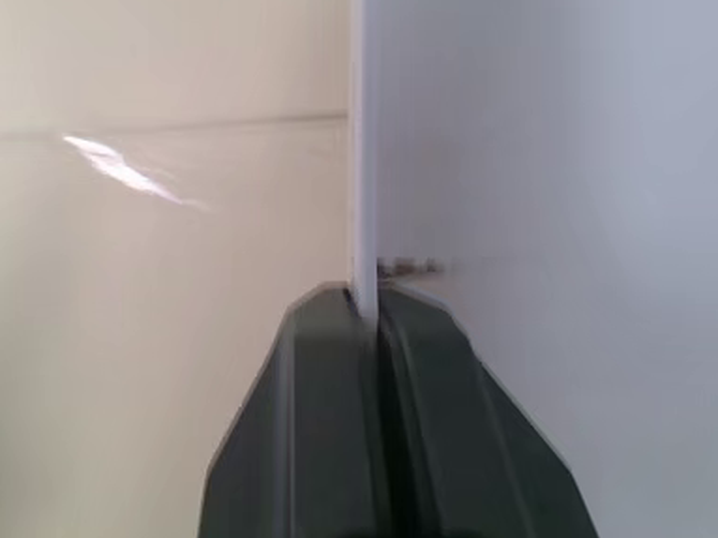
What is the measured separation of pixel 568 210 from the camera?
0.384ft

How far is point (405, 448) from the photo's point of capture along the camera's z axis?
0.220ft

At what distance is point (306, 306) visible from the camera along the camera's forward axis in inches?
3.36

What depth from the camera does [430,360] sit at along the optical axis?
0.238 feet

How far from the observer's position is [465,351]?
7.4 cm

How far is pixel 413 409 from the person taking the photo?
0.068 m

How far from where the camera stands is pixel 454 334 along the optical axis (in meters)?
0.076

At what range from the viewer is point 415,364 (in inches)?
2.83

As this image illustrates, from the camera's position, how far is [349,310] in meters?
0.084
